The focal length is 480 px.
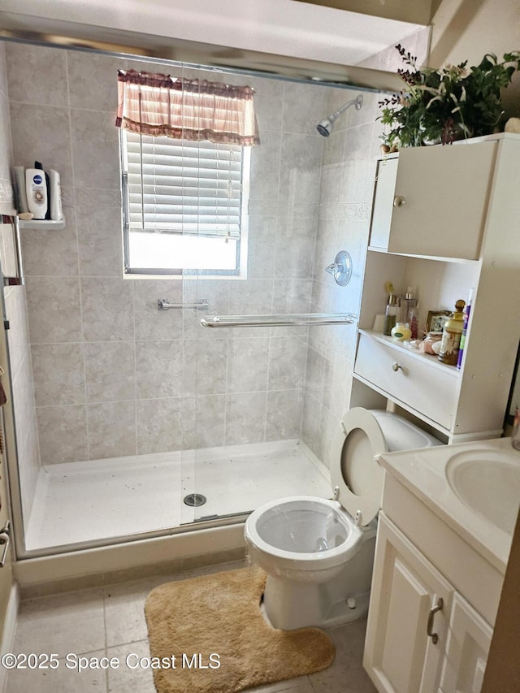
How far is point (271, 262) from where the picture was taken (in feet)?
7.82

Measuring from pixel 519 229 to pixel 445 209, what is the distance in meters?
0.22

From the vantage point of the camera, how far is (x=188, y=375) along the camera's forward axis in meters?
2.76

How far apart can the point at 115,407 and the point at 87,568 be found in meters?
0.95

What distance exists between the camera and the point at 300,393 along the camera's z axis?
8.71 ft

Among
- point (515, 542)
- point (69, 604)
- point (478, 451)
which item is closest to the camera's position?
point (515, 542)

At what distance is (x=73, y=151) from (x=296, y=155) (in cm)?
111

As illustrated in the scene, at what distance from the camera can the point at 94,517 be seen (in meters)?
2.32

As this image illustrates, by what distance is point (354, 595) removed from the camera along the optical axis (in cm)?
195

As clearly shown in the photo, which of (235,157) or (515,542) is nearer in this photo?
(515,542)

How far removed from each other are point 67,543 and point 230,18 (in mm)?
2267

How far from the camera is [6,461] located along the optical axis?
5.85 ft

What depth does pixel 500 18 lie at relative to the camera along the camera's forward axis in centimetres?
156

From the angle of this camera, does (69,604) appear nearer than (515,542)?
No

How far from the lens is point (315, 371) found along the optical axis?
259cm

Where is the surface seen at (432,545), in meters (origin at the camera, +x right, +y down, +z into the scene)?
(0.43, 0.50, 1.20)

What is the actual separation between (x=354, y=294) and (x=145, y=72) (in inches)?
58.3

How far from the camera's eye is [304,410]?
267cm

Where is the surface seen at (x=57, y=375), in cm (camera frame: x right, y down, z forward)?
(-110, 16, 261)

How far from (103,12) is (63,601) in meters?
2.37

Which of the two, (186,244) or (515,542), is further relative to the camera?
(186,244)

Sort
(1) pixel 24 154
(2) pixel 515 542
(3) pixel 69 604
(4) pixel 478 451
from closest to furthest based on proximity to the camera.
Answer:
(2) pixel 515 542
(4) pixel 478 451
(3) pixel 69 604
(1) pixel 24 154

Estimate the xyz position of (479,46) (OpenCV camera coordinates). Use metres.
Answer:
(0.76, -1.04, 1.66)
